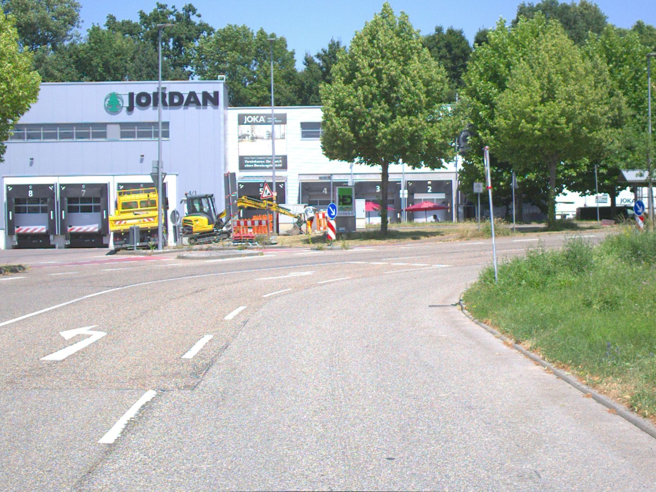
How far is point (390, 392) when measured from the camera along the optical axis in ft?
40.9

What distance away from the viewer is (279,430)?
33.3 ft

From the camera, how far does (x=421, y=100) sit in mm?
61345

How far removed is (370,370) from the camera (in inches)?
562

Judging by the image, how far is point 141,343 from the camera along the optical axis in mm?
16930

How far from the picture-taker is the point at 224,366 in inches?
568

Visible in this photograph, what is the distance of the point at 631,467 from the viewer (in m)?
8.74

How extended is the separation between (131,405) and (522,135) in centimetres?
5367

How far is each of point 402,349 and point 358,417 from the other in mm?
5779

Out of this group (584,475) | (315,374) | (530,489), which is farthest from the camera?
(315,374)

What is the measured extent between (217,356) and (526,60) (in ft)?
195

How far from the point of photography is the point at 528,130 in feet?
207

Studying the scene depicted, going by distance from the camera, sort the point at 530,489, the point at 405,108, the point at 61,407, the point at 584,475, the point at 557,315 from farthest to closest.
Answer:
the point at 405,108
the point at 557,315
the point at 61,407
the point at 584,475
the point at 530,489

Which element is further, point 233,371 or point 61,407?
point 233,371

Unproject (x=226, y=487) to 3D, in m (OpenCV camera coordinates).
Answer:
(-0.57, 1.36, 7.95)

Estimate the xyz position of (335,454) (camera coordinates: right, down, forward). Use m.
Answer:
(0.05, 1.35, 9.16)

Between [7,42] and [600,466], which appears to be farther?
[7,42]

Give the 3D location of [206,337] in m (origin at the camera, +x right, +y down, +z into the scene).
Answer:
(-1.54, 1.15, 17.80)

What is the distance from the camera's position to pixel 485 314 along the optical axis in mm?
20714

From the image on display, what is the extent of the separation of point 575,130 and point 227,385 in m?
50.6

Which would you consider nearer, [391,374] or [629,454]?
[629,454]

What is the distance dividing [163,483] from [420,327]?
11873 millimetres

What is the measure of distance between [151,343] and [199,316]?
4567mm
